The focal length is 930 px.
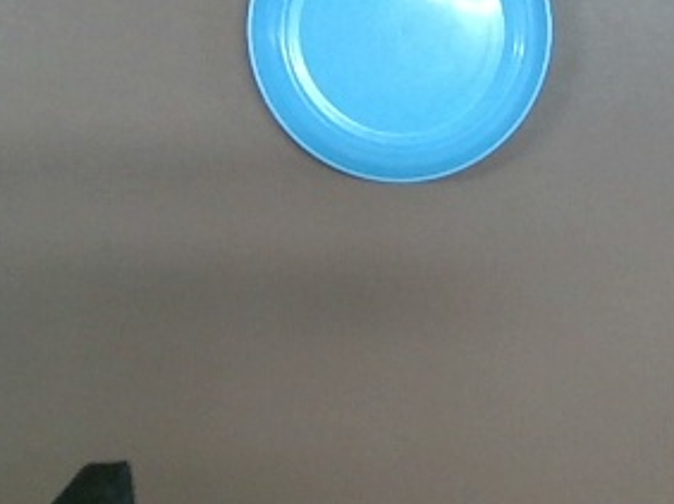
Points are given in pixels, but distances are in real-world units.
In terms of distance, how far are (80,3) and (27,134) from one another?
9.8 cm

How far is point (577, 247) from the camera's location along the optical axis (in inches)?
24.59

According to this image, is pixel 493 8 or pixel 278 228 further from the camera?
pixel 278 228

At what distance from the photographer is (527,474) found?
0.666 meters

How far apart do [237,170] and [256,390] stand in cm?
15.7

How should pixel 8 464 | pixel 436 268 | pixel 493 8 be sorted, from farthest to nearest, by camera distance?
pixel 8 464, pixel 436 268, pixel 493 8

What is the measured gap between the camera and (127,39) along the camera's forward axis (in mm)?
641

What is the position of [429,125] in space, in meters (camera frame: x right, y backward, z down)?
(0.062, -0.616, -0.085)

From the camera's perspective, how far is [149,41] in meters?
0.639

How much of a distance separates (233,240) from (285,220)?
0.039m

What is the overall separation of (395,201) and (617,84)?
17.1 cm

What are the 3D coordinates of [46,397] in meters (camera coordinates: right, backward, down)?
(-0.202, -0.708, 0.100)

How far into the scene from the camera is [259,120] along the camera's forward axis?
63.9 centimetres

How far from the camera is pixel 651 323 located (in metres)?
0.628

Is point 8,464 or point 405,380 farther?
point 8,464

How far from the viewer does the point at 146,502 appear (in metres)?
0.714

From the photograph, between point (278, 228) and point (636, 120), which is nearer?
point (636, 120)

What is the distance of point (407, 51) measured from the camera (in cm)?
60.8

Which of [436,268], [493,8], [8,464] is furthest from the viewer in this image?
[8,464]

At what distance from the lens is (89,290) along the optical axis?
685 mm

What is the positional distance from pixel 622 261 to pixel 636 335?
0.176 ft

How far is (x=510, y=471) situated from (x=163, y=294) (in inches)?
10.77

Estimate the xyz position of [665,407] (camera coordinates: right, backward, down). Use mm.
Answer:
(230, -640, 109)
